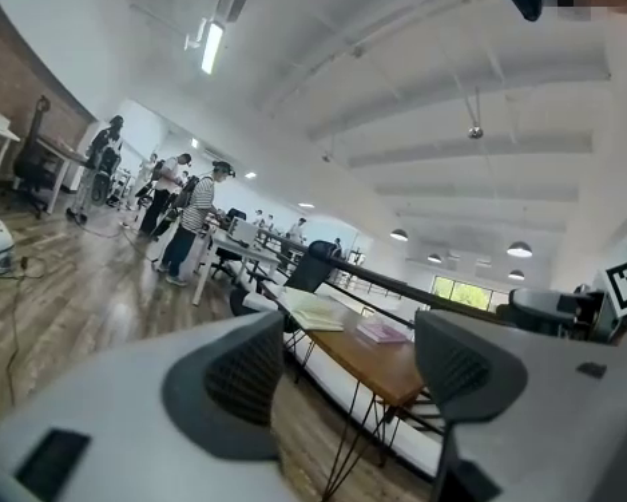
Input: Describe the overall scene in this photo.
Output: A wide-angle, tilted view shows a large indoor workspace with a wood-look floor and a white beamed ceiling. Several people stand on the left near desks, and a brown table with folded-looking pale yellow and pink items sits in the middle. The two dark-tipped jaws of a gripper are in the foreground.
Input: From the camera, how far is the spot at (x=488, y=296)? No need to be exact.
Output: 4.7 metres
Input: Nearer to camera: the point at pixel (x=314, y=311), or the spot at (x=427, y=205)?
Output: the point at pixel (x=314, y=311)
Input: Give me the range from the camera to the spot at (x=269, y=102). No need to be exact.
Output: 3.5 metres
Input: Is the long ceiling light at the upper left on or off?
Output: On
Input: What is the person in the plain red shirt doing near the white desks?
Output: The person standing by the white desks is wearing a striped shirt, not a plain red one.
